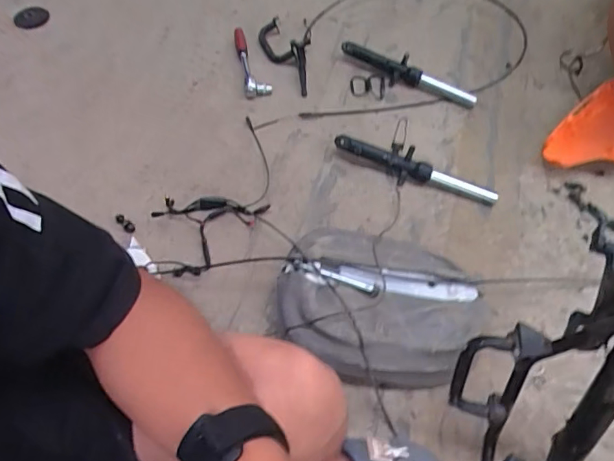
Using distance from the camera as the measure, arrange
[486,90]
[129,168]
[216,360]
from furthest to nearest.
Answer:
[486,90] → [129,168] → [216,360]

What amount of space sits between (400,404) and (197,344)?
53.4cm

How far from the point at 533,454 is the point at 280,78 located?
0.868 m

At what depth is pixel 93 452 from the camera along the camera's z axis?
391 millimetres

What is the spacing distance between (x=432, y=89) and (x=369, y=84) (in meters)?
0.138

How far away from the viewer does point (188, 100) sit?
1.076 metres

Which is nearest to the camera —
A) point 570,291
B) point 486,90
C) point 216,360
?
point 216,360

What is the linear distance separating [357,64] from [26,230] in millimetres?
928

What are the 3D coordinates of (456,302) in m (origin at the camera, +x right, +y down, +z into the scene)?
(0.250, 0.121, 0.826)

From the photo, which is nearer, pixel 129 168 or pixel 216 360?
pixel 216 360

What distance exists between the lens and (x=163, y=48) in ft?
4.170

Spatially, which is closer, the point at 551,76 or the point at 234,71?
the point at 234,71

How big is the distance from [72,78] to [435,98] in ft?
2.650

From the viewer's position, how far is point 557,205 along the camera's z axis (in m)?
1.006

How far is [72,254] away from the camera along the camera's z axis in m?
0.321

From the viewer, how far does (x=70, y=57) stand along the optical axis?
1.162m

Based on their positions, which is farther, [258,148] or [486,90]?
[486,90]

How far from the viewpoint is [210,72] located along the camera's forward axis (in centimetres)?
111.4

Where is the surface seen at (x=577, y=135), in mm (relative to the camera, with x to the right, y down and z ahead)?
(567, -199, 1037)

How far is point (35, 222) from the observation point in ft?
0.990

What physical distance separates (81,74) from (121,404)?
3.271ft

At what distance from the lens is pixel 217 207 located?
936 mm

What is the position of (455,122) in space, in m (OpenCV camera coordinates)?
(0.327, -0.238, 1.086)
